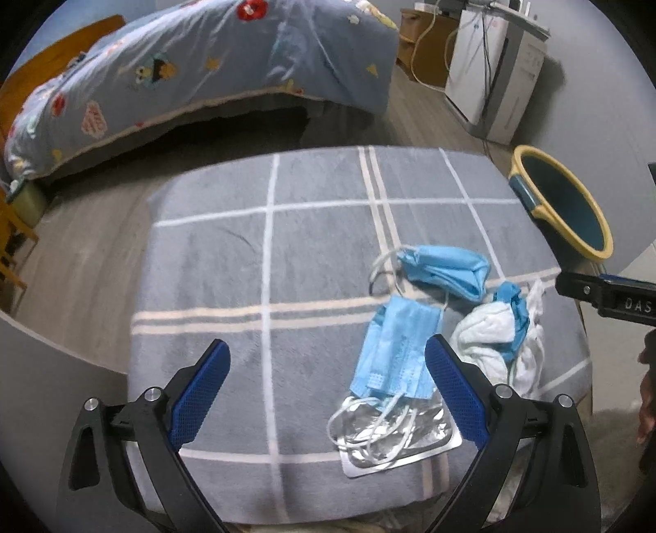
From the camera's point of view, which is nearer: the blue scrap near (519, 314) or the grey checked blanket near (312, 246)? the blue scrap
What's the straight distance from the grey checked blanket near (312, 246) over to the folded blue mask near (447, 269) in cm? 13.0 centimetres
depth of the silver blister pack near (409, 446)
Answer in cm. 15.3 centimetres
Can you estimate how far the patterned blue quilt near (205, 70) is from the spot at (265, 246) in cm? 58.0 centimetres
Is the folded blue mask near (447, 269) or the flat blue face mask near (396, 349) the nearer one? the flat blue face mask
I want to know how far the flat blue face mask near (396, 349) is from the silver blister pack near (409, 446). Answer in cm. 8.3 centimetres
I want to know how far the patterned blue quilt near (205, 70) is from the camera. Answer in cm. 43.4 centimetres
